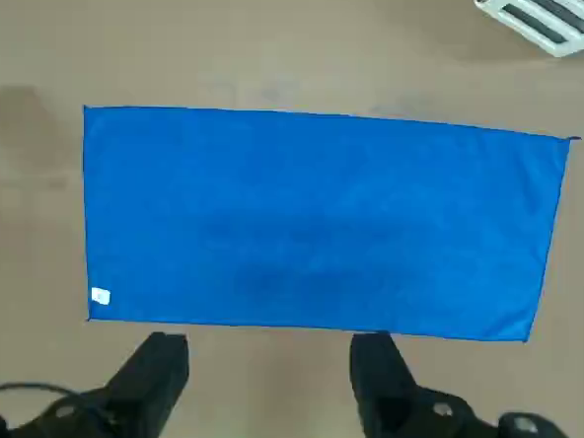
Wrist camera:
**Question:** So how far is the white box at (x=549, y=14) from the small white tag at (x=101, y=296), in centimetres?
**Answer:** A straight line from the white box at (x=549, y=14) to the small white tag at (x=101, y=296) would be 78.0 cm long.

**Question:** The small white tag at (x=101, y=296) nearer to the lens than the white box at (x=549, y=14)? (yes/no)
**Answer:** no

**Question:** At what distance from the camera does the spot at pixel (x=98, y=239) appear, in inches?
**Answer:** Measured from the camera, the spot at pixel (x=98, y=239) is 24.0 in away.

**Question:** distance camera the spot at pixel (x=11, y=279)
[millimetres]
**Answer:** Along the camera's viewing axis, the spot at pixel (x=11, y=279) is 628 mm out.

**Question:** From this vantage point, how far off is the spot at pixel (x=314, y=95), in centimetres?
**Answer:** From the viewpoint of this photo, the spot at pixel (x=314, y=95) is 57.4 cm away.

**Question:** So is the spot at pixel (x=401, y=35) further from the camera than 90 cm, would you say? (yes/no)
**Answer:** no

